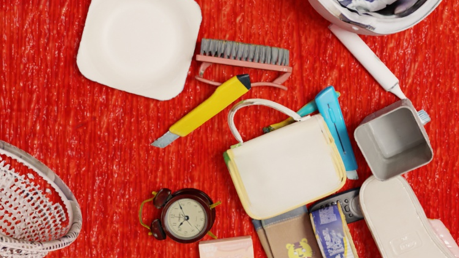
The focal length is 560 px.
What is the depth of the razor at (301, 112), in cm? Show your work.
Edge pixels: (264, 133), (338, 92)
Actual size across the view: about 13.3 cm
Apparent size = sqrt((338 - 264)^2 + (133 - 92)^2) = 85 px
Distance from the camera = focal length * actual size / apparent size = 560 * 13.3 / 85 = 87.6 cm
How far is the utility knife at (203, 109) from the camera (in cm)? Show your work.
Edge pixels: (154, 146), (249, 76)
Actual size across the view: about 17.8 cm
Apparent size = sqrt((249 - 154)^2 + (146 - 76)^2) = 118 px
Distance from the camera = focal length * actual size / apparent size = 560 * 17.8 / 118 = 84.5 cm
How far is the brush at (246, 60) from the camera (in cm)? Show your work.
Edge pixels: (195, 60), (292, 71)
Actual size across the view: about 14.7 cm
Apparent size = sqrt((292 - 195)^2 + (71 - 60)^2) = 98 px
Distance from the camera = focal length * actual size / apparent size = 560 * 14.7 / 98 = 84.0 cm
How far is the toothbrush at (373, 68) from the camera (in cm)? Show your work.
Edge pixels: (335, 25), (425, 124)
Actual size across the view: about 21.1 cm
Apparent size = sqrt((425 - 335)^2 + (124 - 25)^2) = 134 px
Distance from the camera = focal length * actual size / apparent size = 560 * 21.1 / 134 = 88.2 cm
